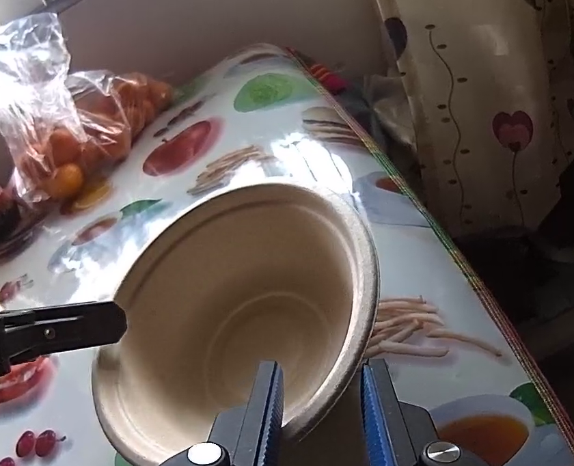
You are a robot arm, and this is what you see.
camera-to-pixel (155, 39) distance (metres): 0.578
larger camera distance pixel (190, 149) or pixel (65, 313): pixel (190, 149)
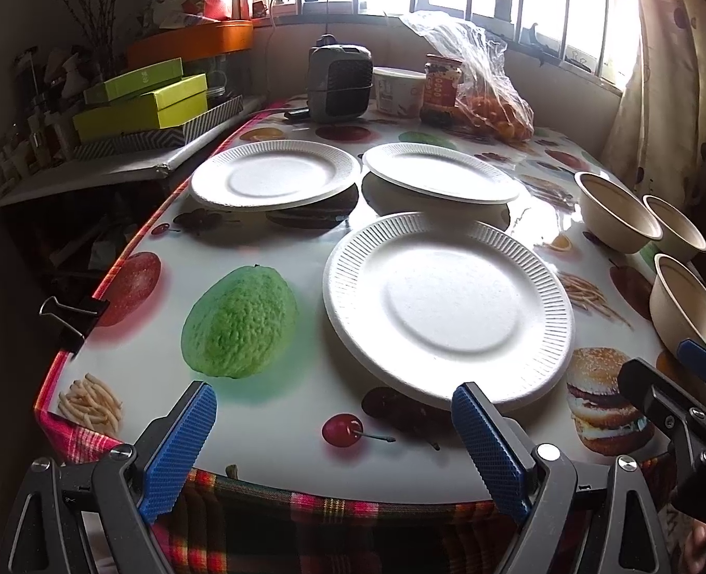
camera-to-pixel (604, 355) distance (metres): 0.178
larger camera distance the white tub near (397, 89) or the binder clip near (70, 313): white tub
